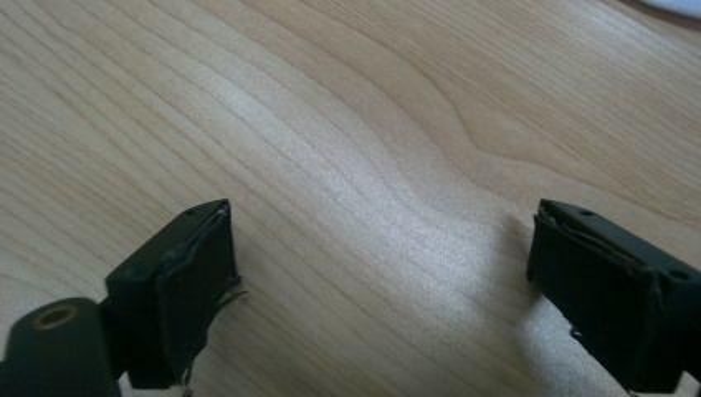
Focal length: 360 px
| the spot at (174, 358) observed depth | 6.3 centimeters |
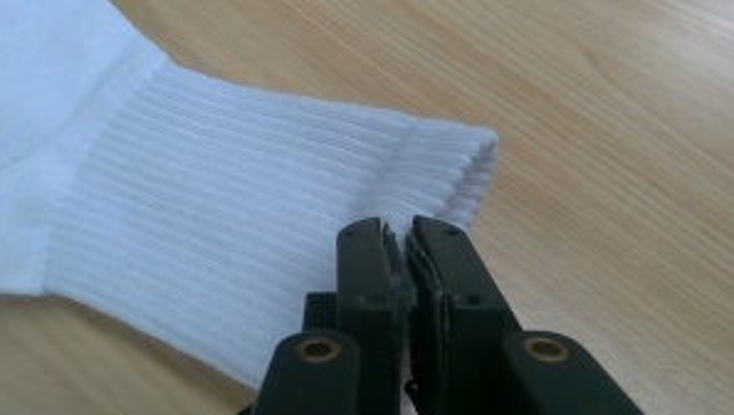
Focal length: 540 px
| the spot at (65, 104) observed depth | 16.7 centimeters |
